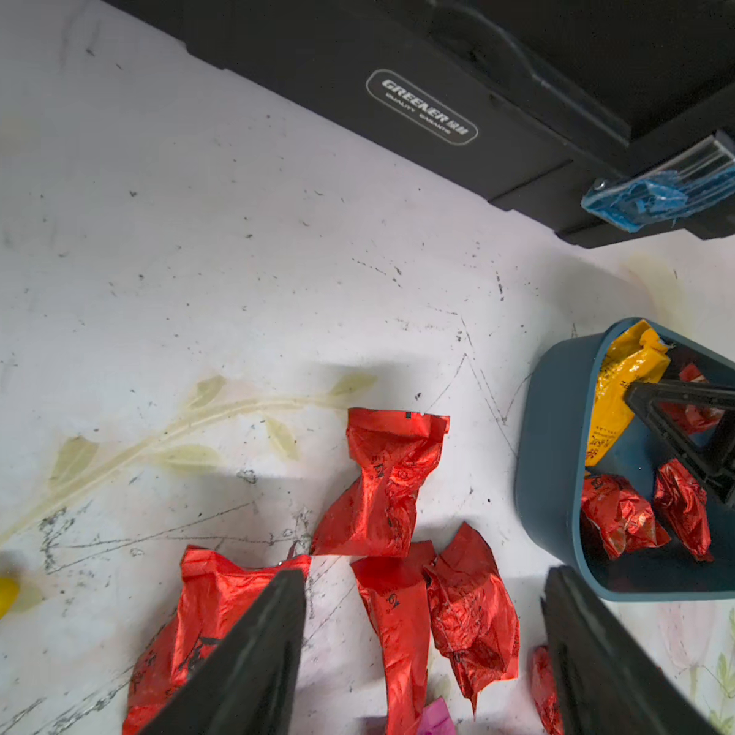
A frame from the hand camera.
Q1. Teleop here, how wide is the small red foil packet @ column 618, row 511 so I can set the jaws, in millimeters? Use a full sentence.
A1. The span of the small red foil packet @ column 618, row 511 from edge to edge is 43 mm.

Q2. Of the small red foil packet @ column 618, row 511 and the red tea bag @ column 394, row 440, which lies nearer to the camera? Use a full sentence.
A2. In the comparison between the small red foil packet @ column 618, row 511 and the red tea bag @ column 394, row 440, the closer to the camera is the red tea bag.

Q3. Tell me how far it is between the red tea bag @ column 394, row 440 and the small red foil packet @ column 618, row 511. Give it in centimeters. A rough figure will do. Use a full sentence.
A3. The estimated distance from the small red foil packet @ column 618, row 511 to the red tea bag @ column 394, row 440 is 19 cm.

